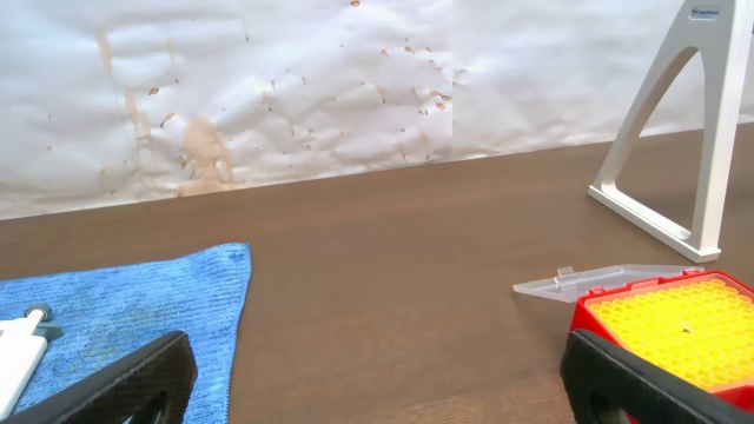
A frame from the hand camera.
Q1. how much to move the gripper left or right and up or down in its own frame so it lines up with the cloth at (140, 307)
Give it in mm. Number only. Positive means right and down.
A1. (-234, +172)

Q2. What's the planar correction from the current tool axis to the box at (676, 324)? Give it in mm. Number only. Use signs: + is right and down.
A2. (+193, +100)

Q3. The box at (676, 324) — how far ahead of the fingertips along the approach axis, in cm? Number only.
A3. 13.0

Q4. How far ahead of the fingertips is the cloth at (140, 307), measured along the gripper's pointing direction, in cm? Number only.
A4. 20.2

